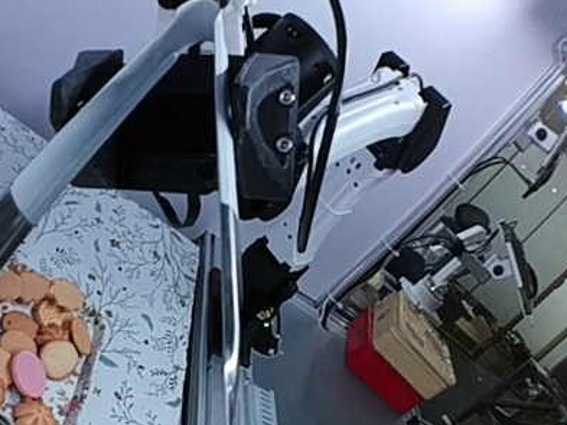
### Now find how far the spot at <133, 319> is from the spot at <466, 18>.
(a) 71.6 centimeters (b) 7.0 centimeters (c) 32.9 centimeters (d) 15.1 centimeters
a

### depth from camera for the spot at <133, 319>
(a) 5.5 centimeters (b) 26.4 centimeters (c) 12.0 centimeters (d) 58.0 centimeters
d

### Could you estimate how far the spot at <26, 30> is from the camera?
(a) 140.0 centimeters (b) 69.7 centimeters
b

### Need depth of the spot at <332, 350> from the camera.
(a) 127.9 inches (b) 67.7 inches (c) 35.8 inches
c

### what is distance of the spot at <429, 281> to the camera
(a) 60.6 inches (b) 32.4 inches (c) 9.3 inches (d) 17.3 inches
a

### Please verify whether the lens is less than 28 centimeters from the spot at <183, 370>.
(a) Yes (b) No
b

